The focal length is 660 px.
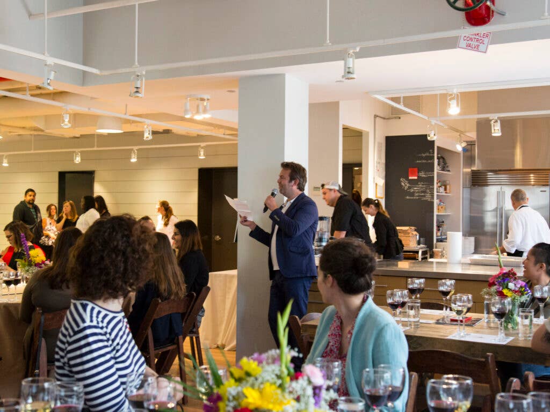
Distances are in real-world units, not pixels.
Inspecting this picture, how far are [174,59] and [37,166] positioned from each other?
32.0 feet

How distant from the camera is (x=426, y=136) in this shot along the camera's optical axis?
415 inches

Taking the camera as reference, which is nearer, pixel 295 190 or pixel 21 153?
pixel 295 190

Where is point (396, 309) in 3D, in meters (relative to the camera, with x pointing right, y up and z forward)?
(0.72, -0.62, 3.95)

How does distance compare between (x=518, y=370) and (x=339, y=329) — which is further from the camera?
(x=518, y=370)

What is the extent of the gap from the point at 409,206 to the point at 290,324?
747 centimetres

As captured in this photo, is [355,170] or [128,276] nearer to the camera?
[128,276]

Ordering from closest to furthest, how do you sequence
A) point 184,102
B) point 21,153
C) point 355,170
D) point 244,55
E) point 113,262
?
point 113,262 → point 244,55 → point 184,102 → point 355,170 → point 21,153

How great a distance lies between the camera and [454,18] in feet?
15.7

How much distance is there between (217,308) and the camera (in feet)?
23.8

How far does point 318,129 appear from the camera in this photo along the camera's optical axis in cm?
872

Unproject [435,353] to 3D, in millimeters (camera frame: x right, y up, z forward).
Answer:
(665, -612, 2744)

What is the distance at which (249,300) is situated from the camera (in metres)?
6.02

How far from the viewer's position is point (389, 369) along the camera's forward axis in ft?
6.14

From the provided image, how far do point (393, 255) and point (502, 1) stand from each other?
4217mm

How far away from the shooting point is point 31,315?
4340 mm

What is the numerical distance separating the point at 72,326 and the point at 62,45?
15.2 feet

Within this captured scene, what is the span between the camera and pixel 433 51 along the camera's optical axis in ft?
16.2

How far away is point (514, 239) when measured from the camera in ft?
26.0

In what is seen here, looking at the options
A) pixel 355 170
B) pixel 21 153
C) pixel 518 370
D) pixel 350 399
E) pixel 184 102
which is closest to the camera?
pixel 350 399

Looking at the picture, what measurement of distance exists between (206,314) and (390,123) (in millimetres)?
5229

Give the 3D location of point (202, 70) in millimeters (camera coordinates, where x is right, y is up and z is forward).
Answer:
(-642, 1205, 5898)

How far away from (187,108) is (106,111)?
3.76ft
